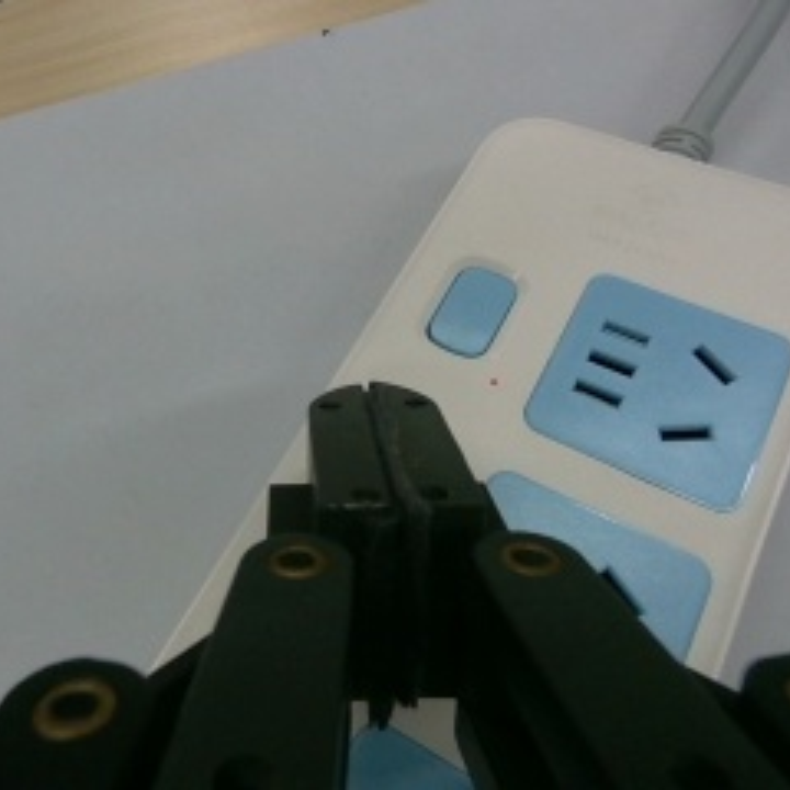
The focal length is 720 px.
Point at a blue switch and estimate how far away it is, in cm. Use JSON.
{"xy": [465, 320], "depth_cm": 12.5}
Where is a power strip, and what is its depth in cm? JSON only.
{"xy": [607, 317], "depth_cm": 12.1}
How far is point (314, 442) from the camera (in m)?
0.09
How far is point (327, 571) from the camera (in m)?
0.07
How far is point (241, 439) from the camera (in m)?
0.15
